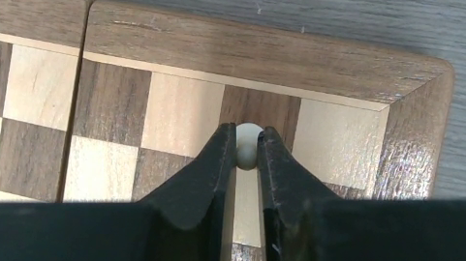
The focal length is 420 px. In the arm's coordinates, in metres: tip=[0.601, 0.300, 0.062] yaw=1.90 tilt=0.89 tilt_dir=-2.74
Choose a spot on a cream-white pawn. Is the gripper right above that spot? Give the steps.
Cream-white pawn: pixel (248, 130)
Where the gripper would land: (245, 135)
Gap right in the image ≈ 0.001 m
Gap up in the image ≈ 0.002 m
Image right, in the arm's axes = (cos(yaw), sin(yaw)) = (cos(1.90), sin(1.90)) = (-0.323, 0.946)
Image up, in the arm's axes = (-sin(yaw), cos(yaw)) = (-0.946, -0.323)
Move = gap right · image right + gap up · image up = 0.001 · (-0.323, 0.946) + 0.002 · (-0.946, -0.323) = (-0.002, 0.000) m
Target = tip + move = (0.601, 0.300) + (-0.002, 0.000) = (0.599, 0.300) m
Distance to move = √((-0.002)² + 0.000²) = 0.002 m
Lined up (within 0.02 m)? 0.002 < 0.02, so yes
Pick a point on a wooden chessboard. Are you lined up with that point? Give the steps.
Wooden chessboard: pixel (174, 73)
Where the gripper would land: (245, 135)
Gap right in the image ≈ -0.029 m
Gap up in the image ≈ 0.023 m
Image right, in the arm's axes = (cos(yaw), sin(yaw)) = (cos(1.90), sin(1.90)) = (-0.323, 0.946)
Image up, in the arm's axes = (-sin(yaw), cos(yaw)) = (-0.946, -0.323)
Move = gap right · image right + gap up · image up = -0.029 · (-0.323, 0.946) + 0.023 · (-0.946, -0.323) = (-0.012, -0.035) m
Target = tip + move = (0.601, 0.300) + (-0.012, -0.035) = (0.589, 0.265) m
Distance to move = √((-0.012)² + (-0.035)²) = 0.037 m
Lined up (within 0.02 m)? 0.037 ≥ 0.02, so no
